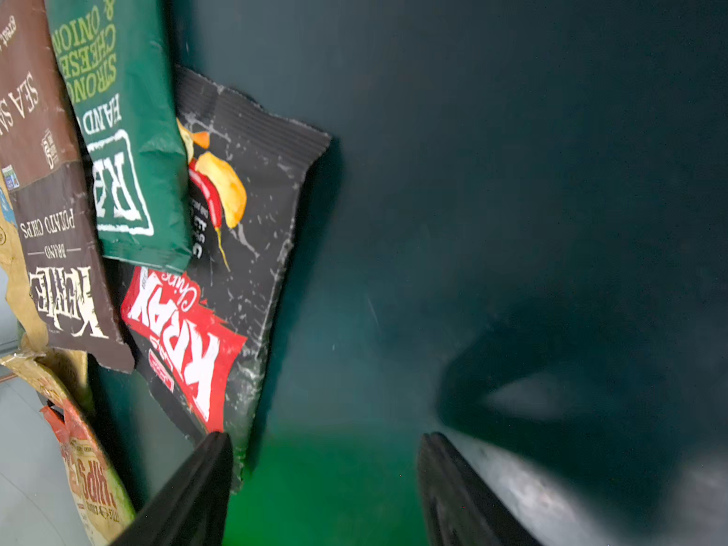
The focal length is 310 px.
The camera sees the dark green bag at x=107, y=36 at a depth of 15.9 centimetres.
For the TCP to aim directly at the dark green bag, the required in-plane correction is 10.9 centimetres left and 11.7 centimetres up.
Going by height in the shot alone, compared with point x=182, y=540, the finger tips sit higher.
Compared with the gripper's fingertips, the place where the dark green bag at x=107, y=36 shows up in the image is higher.
